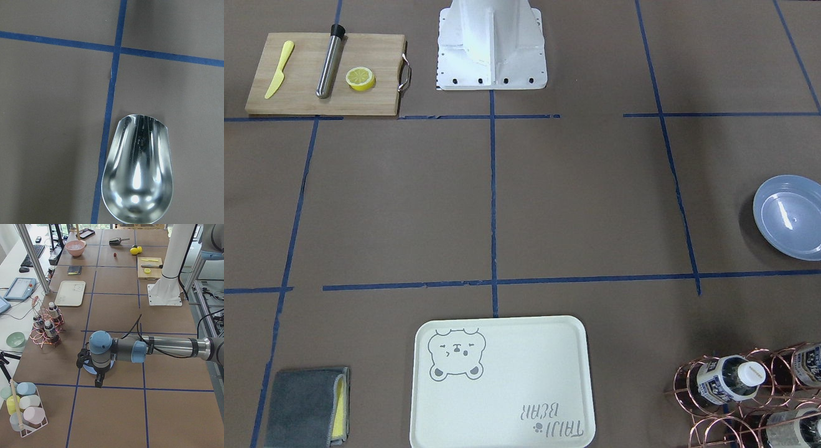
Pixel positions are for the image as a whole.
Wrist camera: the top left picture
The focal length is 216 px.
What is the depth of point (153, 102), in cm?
33.2
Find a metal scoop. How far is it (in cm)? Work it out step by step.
Location: (137, 173)
Edge pixels: (104, 169), (171, 169)
Size in pixels = 171 − 104 = 67 px
True size ≈ 9.8 cm
Distance = focal length × true size / size in pixels = 216 × 9.8 / 67 = 31.6 cm
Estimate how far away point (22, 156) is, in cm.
33.0
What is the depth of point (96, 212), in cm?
33.1
